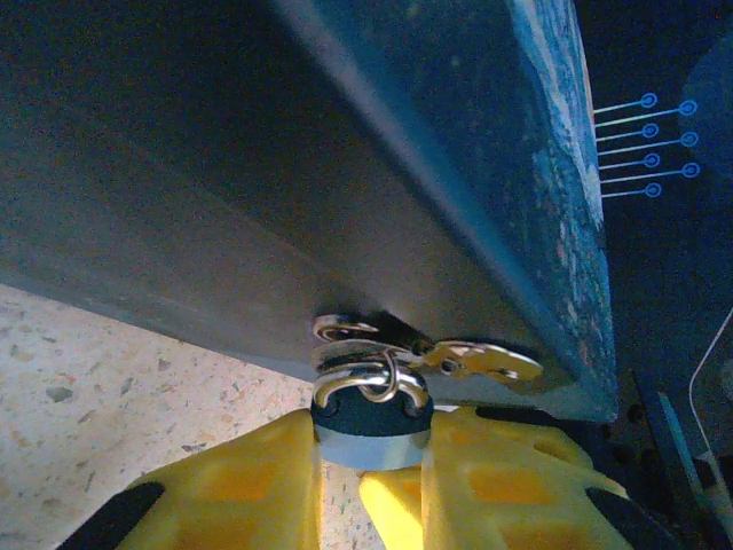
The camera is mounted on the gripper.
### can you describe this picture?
yellow gripper fingers hold a small dark and silvery object with metal rings and a shiny piece attached, next to a big dark panel with a blue edge above a speckled floor.

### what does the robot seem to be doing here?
gripping something with metal rings

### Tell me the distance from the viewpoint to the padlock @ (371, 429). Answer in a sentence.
That's 3.2 inches.

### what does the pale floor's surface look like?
it's speckled with little grey and brownish chips.

